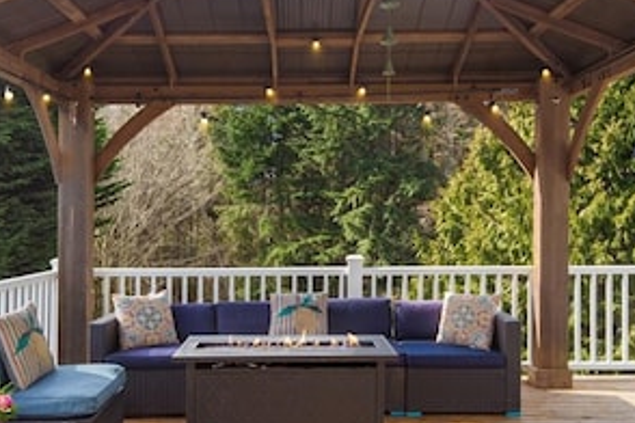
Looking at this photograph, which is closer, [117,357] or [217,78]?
[117,357]

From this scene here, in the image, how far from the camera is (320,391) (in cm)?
474

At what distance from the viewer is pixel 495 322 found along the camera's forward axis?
20.5 ft

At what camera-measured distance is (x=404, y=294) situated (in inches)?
312

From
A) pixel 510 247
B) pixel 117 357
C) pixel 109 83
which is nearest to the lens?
pixel 117 357

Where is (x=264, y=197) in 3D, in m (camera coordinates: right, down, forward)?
(-1.17, -0.30, 17.08)

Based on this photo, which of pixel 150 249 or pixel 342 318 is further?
pixel 150 249

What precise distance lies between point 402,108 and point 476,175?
245cm

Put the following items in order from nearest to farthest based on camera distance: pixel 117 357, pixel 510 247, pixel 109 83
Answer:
pixel 117 357 < pixel 109 83 < pixel 510 247

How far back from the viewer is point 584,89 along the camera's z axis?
22.2ft

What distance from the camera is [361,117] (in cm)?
1670

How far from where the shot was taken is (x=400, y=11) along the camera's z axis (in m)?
6.00

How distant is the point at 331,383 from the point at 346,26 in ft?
9.76

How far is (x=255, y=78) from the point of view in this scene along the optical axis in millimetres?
7381

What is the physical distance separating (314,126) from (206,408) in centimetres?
1277

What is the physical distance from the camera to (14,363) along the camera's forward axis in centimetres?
470

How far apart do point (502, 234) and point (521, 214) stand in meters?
0.52

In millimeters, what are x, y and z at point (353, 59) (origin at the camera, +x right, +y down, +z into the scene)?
(310, -1313, 6710)

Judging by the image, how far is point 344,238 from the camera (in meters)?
16.8

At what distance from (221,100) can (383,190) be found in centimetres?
958

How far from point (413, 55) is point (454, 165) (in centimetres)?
1051

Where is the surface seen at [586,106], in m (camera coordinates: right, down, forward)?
(2.33, -0.90, 6.70)
